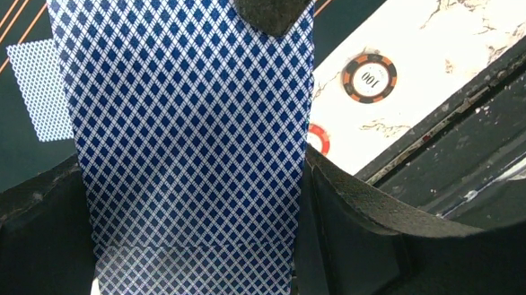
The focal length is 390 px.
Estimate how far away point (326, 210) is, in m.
0.093
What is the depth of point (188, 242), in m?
0.117
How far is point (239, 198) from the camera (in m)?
0.112
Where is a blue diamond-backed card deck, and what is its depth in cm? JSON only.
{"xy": [188, 87], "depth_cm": 10.0}
